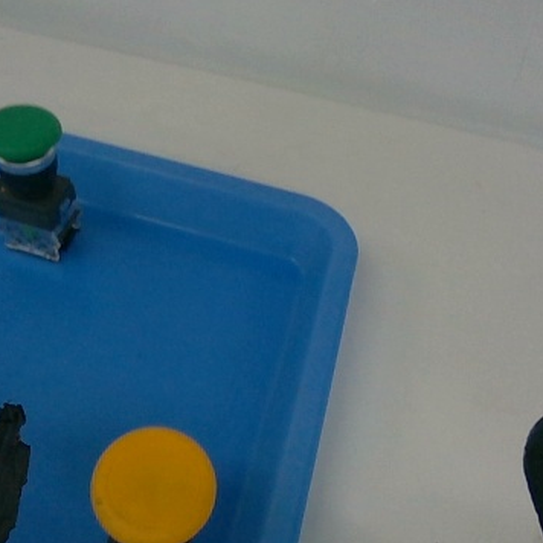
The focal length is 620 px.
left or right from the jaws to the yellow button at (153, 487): left
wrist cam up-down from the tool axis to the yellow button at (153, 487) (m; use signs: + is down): +0.068
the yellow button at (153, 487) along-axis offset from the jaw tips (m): 0.055
